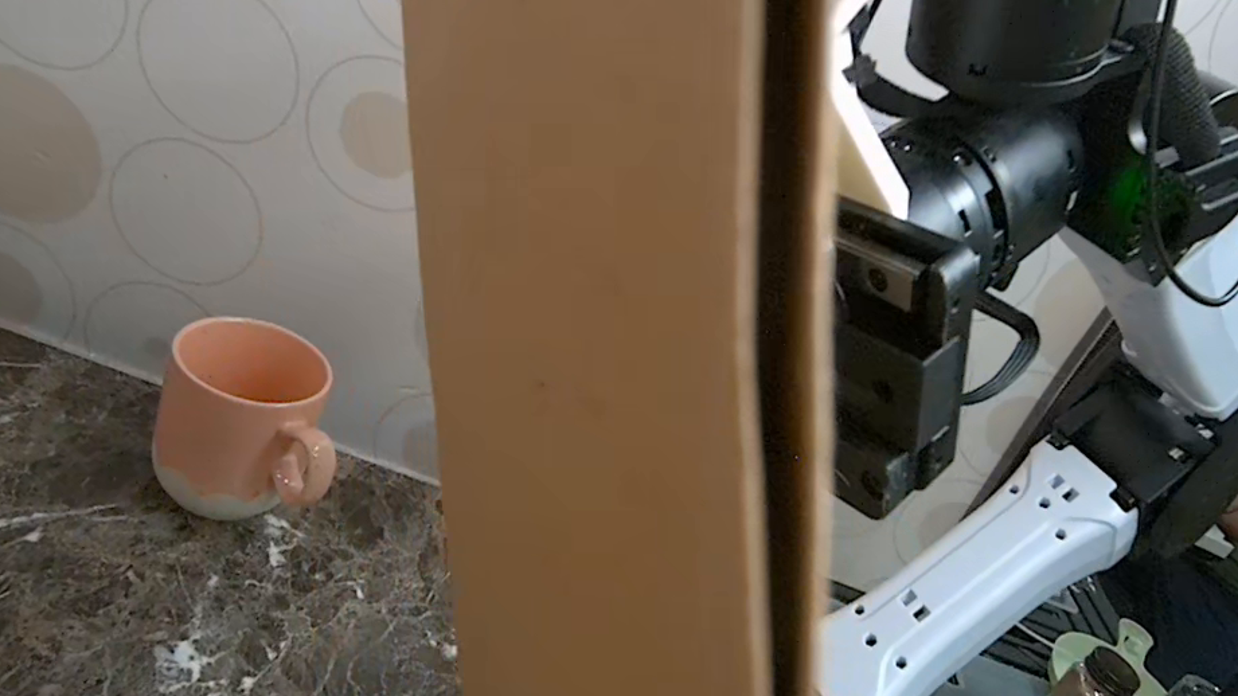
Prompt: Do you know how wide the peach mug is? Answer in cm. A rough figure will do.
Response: ~9 centimeters.

